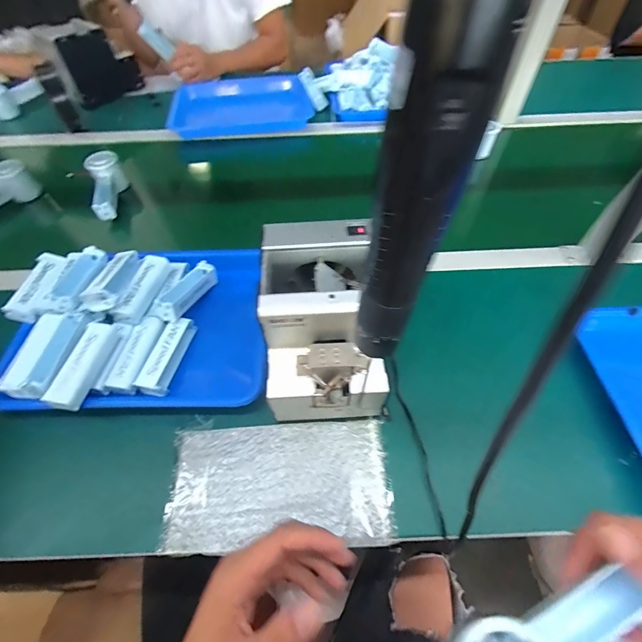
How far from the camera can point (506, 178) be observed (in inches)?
37.66

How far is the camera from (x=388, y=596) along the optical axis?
1.587 ft

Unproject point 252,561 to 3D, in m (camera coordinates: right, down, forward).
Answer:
(-0.050, 0.176, 0.247)

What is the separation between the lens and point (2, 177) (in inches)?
24.99

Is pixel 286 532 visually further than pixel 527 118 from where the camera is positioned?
No

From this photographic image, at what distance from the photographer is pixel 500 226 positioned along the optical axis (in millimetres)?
1038

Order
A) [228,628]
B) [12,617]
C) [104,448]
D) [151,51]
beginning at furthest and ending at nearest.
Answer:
[151,51]
[104,448]
[12,617]
[228,628]

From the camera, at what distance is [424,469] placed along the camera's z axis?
0.367 meters

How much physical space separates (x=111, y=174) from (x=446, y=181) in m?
0.716

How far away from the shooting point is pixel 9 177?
0.631 metres

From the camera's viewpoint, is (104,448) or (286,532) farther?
(104,448)

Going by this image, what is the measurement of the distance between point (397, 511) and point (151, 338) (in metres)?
0.360

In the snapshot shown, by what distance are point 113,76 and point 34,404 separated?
0.908m

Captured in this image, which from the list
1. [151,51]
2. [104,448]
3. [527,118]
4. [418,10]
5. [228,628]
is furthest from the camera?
[151,51]

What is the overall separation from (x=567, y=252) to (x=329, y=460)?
496 millimetres

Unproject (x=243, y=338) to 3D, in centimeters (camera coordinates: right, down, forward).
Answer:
(-13.1, 2.9, 57.0)

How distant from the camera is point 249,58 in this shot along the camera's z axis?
1.078 meters

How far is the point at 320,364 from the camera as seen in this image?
33.0 centimetres

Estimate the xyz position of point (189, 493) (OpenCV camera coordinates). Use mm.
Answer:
(-141, 185, 361)

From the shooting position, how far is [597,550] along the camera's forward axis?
229 mm

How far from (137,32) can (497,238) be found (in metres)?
1.122

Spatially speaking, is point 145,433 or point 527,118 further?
point 527,118

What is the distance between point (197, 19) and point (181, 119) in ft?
1.594
